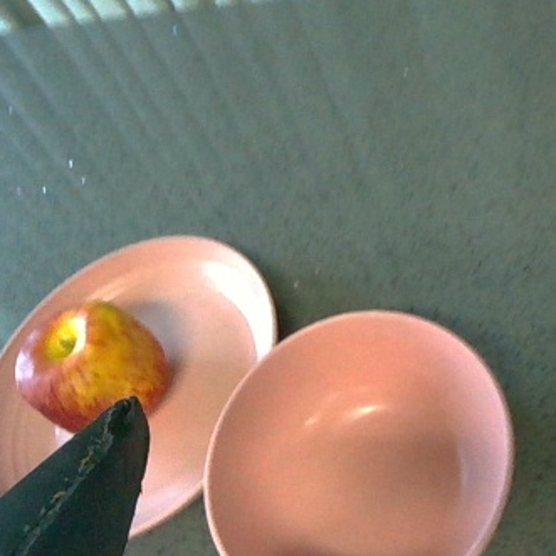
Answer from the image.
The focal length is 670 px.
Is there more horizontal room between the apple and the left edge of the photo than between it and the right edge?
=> No.
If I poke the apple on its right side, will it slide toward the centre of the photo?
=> No.
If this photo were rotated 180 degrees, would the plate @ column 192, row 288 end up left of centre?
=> No.
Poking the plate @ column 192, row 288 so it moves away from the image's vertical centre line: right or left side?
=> Right.
